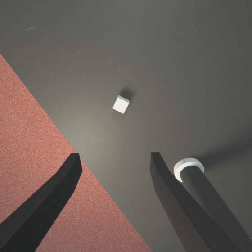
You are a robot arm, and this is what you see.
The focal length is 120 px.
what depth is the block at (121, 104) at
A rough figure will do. Around 290 millimeters
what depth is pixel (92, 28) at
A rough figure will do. Around 251 millimeters
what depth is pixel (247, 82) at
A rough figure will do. Around 294 millimeters
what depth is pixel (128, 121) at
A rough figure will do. Around 337 millimeters
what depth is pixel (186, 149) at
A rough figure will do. Around 376 millimeters
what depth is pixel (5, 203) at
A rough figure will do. Around 1875 millimeters
